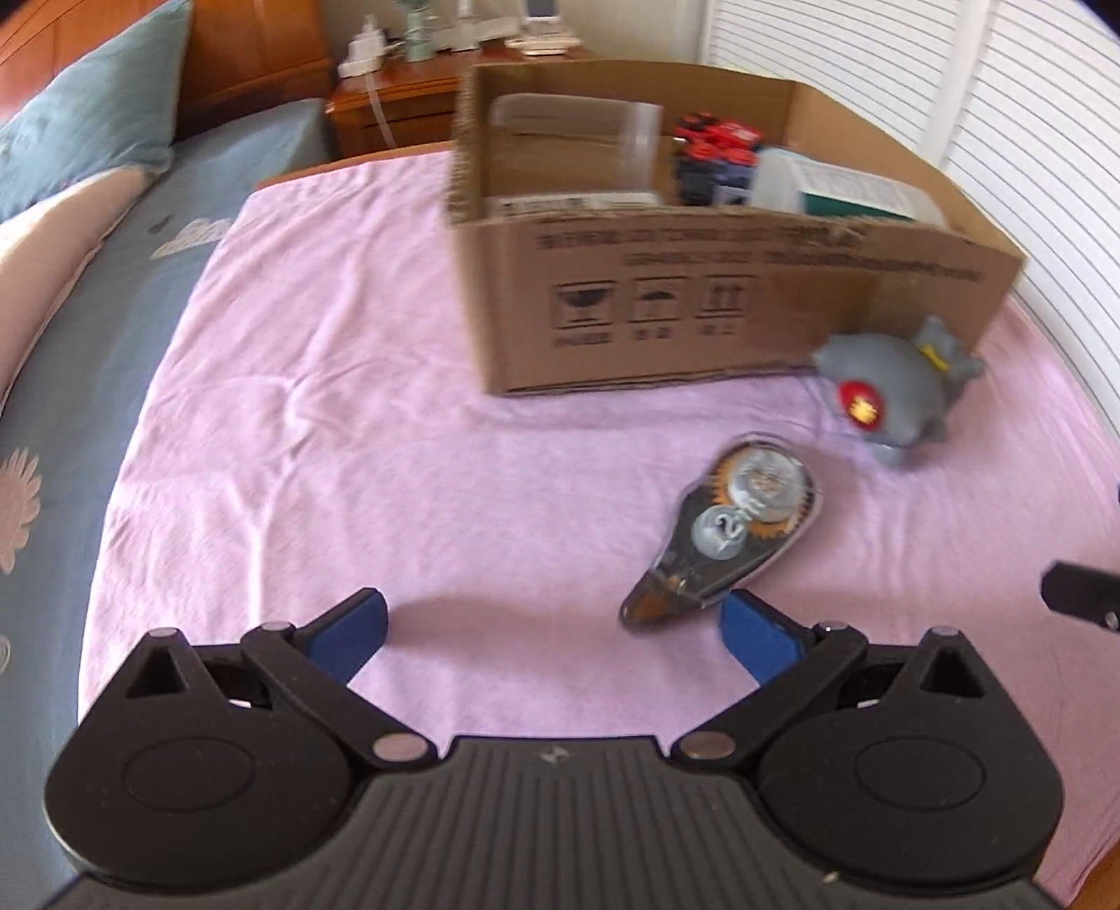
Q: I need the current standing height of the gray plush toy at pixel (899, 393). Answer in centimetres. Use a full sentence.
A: The gray plush toy at pixel (899, 393) rises 4.0 centimetres from the table.
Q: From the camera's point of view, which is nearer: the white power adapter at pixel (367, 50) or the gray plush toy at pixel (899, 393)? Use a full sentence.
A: Measured from the camera, the closer of the white power adapter at pixel (367, 50) and the gray plush toy at pixel (899, 393) is the gray plush toy.
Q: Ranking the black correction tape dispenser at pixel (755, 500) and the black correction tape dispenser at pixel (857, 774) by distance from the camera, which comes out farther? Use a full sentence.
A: In this photo, of the black correction tape dispenser at pixel (755, 500) and the black correction tape dispenser at pixel (857, 774), the more distant one is the black correction tape dispenser at pixel (755, 500).
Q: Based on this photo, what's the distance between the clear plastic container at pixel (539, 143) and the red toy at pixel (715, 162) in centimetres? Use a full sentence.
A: The real-world distance between the clear plastic container at pixel (539, 143) and the red toy at pixel (715, 162) is approximately 9.6 centimetres.
